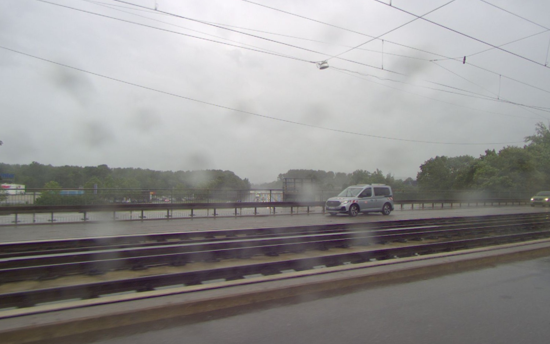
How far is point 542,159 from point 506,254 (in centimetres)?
6391

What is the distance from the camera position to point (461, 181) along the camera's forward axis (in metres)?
64.6

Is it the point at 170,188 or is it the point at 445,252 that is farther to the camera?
the point at 170,188

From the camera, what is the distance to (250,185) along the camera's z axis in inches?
994

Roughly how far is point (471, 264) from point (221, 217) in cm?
1043

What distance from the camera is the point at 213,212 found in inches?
751

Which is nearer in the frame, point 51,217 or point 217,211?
point 51,217

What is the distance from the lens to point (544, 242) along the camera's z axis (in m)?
9.28

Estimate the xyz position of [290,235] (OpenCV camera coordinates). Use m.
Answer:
(0.38, 1.50, 8.94)

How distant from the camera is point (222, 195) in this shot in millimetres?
24100

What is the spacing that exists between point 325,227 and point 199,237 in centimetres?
404

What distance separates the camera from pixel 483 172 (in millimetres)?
56917

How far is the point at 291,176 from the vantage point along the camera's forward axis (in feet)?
175

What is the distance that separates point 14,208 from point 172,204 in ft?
22.5

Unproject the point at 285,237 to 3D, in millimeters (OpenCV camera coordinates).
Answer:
(257, 1537, 8846)

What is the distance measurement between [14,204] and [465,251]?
16519 millimetres

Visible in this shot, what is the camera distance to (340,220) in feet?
43.2

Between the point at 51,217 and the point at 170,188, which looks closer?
the point at 51,217

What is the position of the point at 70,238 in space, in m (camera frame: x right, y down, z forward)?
(-4.85, 1.51, 8.28)

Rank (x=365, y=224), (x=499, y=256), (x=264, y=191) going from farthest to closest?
(x=264, y=191), (x=365, y=224), (x=499, y=256)

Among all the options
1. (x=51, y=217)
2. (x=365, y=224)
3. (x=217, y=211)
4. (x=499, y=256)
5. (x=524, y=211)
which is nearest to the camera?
(x=499, y=256)

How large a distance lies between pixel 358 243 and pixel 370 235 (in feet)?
3.02

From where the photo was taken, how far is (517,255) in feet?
26.5
